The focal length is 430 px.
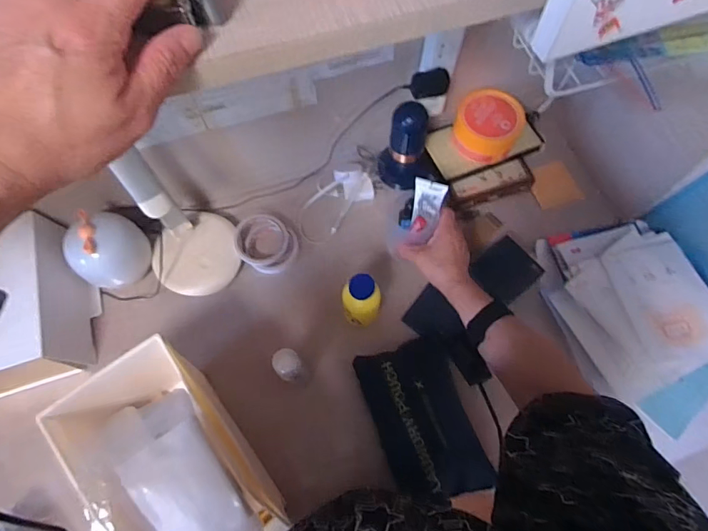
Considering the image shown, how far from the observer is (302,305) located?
734 mm

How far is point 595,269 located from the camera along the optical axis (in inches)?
26.45

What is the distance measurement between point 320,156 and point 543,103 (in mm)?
459

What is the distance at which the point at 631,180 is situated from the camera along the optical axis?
0.749m

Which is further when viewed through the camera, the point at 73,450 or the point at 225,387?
the point at 225,387

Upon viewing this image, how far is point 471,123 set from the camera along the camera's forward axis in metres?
0.736

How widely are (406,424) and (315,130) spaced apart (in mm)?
469

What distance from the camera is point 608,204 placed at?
81.5cm

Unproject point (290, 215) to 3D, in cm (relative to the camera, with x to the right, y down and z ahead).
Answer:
(-11.4, -8.9, 77.6)

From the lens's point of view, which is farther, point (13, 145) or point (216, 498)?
point (216, 498)

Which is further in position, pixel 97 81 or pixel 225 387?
pixel 225 387

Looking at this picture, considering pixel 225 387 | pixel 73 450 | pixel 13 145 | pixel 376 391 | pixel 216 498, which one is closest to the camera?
pixel 13 145

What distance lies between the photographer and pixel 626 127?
0.701m

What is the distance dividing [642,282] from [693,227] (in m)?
0.127

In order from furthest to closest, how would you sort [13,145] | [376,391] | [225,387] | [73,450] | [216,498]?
[225,387] → [376,391] → [73,450] → [216,498] → [13,145]

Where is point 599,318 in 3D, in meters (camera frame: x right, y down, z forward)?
(0.370, 0.080, 0.656)

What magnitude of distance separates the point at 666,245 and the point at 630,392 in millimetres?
251

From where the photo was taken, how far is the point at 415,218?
0.626 meters

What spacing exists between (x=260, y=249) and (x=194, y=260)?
0.361 ft

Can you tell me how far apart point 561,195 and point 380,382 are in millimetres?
489

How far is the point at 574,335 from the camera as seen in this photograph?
66.9 cm

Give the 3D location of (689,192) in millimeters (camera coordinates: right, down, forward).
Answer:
(513, -112, 664)

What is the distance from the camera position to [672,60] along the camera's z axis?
36.7 centimetres
